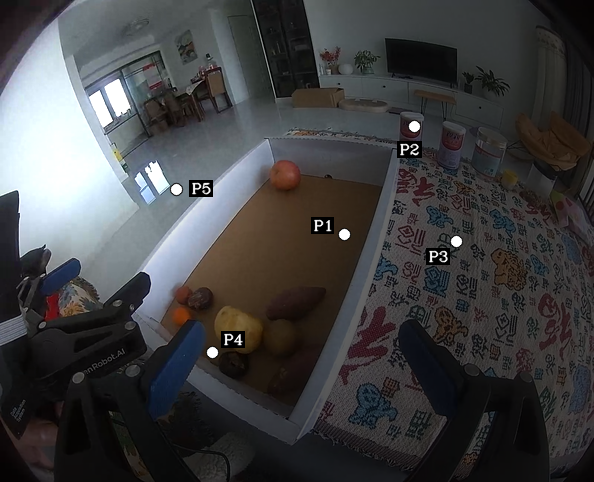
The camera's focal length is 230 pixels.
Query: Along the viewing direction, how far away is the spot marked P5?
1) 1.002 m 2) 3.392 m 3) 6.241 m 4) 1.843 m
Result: 4) 1.843 m
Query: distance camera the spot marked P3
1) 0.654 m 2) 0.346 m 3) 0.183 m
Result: 2) 0.346 m
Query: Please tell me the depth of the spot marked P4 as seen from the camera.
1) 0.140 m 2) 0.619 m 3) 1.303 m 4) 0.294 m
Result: 4) 0.294 m
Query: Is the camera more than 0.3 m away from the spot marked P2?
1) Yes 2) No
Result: 1) Yes
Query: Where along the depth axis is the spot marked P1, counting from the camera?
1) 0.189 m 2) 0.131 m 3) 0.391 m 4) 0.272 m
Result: 3) 0.391 m
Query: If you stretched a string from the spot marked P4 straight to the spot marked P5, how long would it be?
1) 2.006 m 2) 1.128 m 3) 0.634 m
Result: 1) 2.006 m
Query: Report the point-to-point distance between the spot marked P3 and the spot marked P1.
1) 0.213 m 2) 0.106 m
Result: 1) 0.213 m
